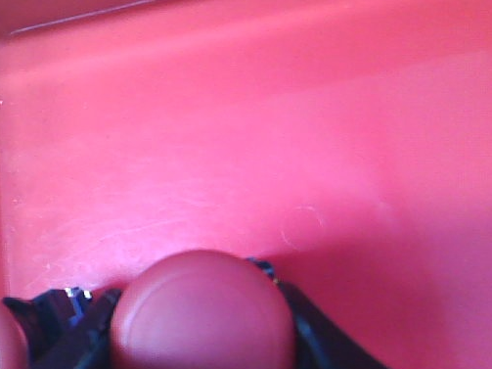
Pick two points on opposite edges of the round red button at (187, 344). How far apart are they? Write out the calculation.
True size ≈ 3.4 cm
Opposite edges: (111, 344), (296, 344)
Size in pixels = 296 - 111 = 185 px
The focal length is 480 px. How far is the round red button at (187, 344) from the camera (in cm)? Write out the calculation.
Depth = focal length × true size / size in pixels = 480 × 3.4 / 185 = 8.8 cm
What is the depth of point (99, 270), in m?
0.18
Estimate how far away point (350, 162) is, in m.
0.18
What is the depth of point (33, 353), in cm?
11.0
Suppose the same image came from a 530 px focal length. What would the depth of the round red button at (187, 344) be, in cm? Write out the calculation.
Depth = focal length × true size / size in pixels = 530 × 3.4 / 185 = 9.7 cm
